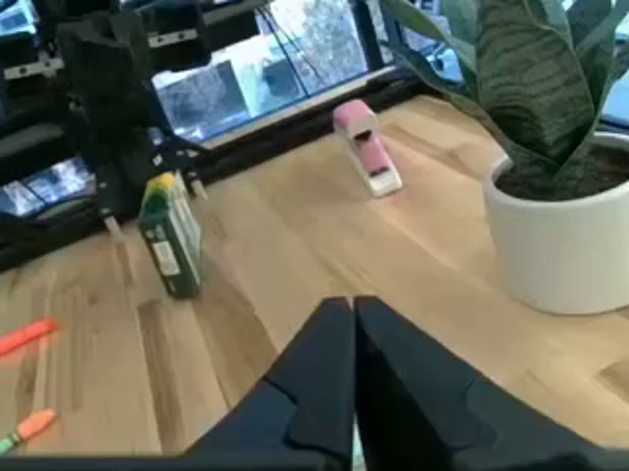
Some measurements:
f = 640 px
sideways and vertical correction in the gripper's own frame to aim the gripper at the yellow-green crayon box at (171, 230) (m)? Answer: left: 0.112 m / down: 0.134 m
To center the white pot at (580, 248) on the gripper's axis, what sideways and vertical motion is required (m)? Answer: right: 0.141 m / down: 0.081 m
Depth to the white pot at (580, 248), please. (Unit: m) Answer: approx. 0.342 m
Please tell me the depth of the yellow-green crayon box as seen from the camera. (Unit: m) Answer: approx. 0.508 m
